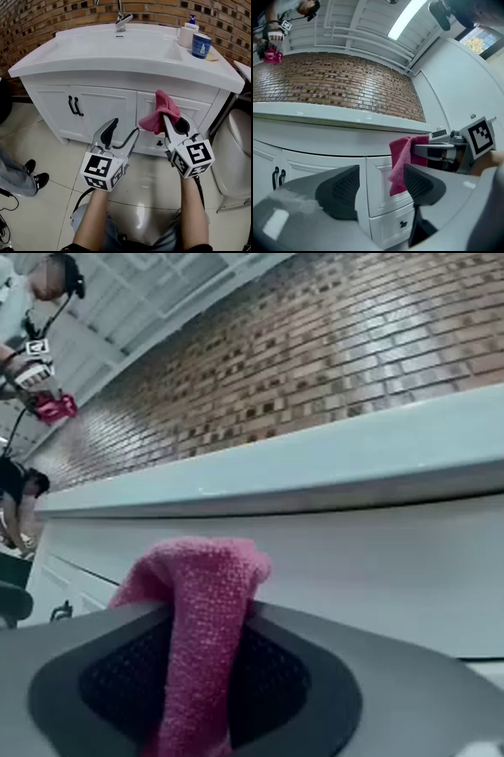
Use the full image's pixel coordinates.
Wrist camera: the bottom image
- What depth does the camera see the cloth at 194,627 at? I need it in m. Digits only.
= 0.077
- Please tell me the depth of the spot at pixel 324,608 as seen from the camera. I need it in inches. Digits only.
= 7.0
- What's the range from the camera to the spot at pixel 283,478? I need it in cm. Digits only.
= 18.3
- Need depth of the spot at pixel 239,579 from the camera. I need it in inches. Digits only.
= 3.2
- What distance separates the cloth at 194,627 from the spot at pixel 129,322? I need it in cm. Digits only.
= 283.2
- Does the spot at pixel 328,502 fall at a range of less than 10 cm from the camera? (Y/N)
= N
